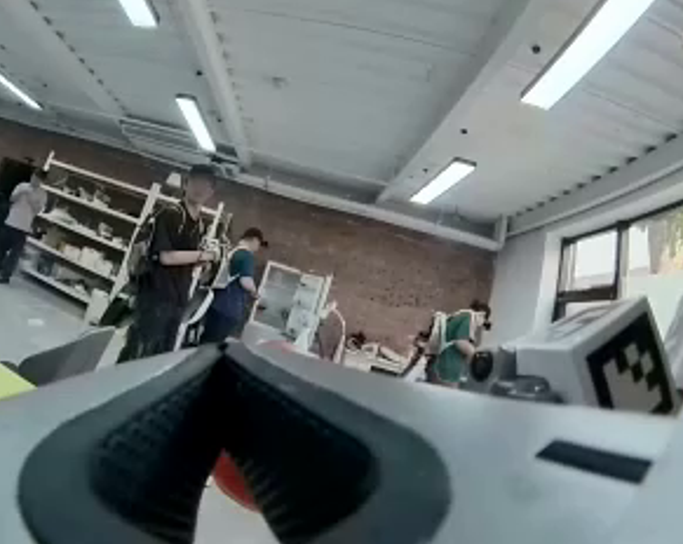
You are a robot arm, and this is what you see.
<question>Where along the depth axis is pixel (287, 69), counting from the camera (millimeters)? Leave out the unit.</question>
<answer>2684</answer>
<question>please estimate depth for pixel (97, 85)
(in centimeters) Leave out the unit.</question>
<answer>329.8</answer>
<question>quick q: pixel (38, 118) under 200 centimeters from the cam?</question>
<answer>No.</answer>
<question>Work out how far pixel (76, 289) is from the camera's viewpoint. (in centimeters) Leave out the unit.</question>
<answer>405.0</answer>
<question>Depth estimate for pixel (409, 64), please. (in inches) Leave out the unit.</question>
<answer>94.9</answer>
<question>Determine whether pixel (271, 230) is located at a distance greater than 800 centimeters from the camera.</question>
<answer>No.</answer>
